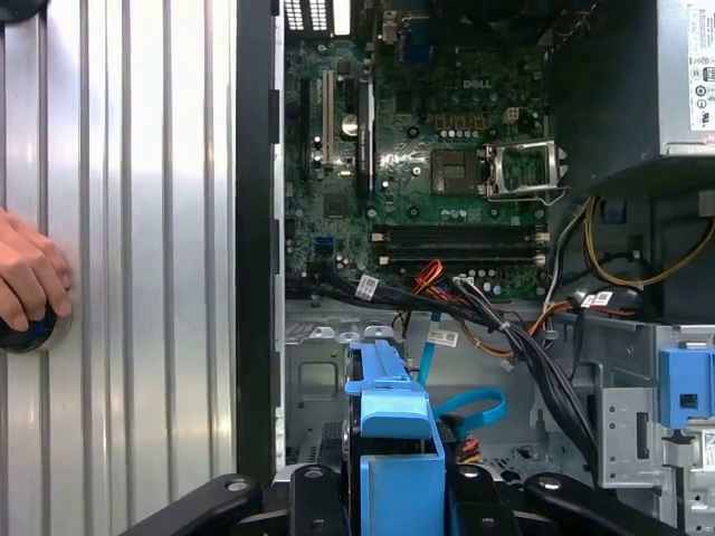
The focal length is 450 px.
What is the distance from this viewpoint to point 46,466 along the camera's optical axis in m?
0.420

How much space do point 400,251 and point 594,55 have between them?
0.723 feet

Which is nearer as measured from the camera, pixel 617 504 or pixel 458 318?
pixel 617 504

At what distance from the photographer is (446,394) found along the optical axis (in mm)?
427

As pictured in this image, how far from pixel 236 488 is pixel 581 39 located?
42.1 cm

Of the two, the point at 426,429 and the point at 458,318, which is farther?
the point at 458,318

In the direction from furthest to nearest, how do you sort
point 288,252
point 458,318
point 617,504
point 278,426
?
point 288,252 > point 458,318 > point 278,426 > point 617,504

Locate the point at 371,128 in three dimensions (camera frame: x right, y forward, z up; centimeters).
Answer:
(1.3, 34.4, 11.2)

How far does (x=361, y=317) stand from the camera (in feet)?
1.363

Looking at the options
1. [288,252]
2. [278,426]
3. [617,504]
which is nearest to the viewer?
[617,504]

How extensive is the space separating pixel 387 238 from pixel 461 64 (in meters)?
0.182

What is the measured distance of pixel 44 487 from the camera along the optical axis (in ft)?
1.374

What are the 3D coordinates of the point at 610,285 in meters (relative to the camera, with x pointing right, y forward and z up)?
(0.226, 0.389, -0.011)

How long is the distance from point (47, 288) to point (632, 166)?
1.569ft

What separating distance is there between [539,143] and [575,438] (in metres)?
0.248

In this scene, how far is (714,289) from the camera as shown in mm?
359

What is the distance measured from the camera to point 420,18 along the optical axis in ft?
1.233

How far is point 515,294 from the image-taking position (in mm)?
415

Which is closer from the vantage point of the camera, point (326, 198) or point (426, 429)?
point (426, 429)

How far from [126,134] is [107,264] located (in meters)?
0.127

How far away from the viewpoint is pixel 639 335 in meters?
0.284

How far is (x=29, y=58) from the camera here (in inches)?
16.84

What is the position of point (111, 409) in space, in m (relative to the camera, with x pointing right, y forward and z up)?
(-0.235, 0.424, -0.132)
